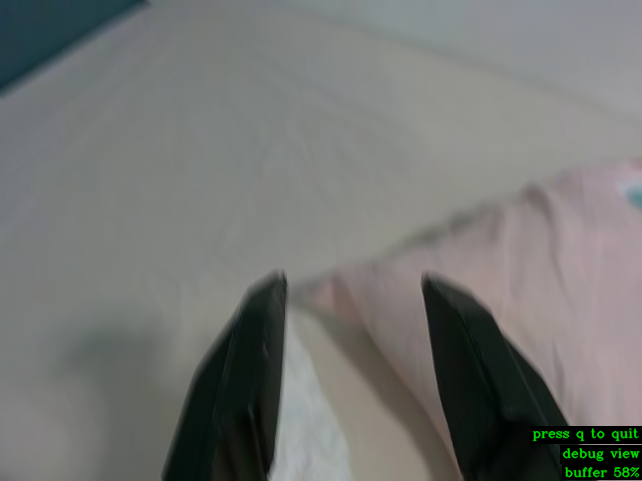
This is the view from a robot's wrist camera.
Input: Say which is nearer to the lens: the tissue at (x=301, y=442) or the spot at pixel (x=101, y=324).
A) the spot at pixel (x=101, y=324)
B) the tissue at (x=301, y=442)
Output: B)
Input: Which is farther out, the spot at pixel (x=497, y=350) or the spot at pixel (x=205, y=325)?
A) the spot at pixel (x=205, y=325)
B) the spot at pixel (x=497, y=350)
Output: A)
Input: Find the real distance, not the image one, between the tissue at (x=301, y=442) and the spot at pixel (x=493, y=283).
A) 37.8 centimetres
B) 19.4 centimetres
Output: B)
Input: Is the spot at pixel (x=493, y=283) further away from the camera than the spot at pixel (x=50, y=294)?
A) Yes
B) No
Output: B)
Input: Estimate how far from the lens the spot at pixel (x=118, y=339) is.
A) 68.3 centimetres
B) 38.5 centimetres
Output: B)
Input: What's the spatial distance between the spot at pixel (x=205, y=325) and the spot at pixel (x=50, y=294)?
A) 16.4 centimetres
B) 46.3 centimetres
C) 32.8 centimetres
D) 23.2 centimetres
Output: A)
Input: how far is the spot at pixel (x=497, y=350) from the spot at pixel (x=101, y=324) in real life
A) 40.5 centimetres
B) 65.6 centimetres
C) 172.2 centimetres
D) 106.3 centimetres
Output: A)
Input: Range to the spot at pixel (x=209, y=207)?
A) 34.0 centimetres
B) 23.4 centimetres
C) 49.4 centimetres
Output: C)
